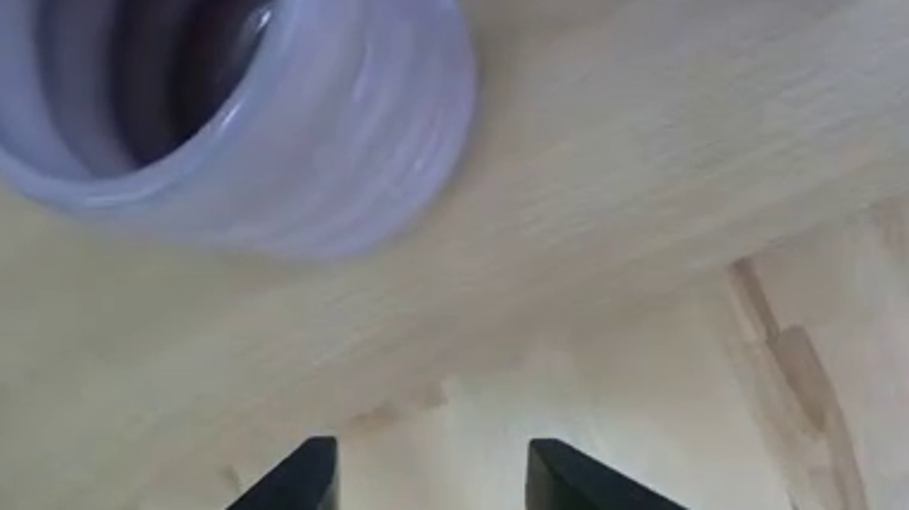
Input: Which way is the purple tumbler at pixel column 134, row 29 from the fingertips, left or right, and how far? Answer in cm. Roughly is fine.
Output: Around 7 centimetres left.
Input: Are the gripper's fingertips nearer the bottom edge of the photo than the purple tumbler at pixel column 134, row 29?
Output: Yes.
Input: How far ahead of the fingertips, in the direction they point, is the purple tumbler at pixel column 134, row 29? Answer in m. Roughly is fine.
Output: 0.10 metres ahead.
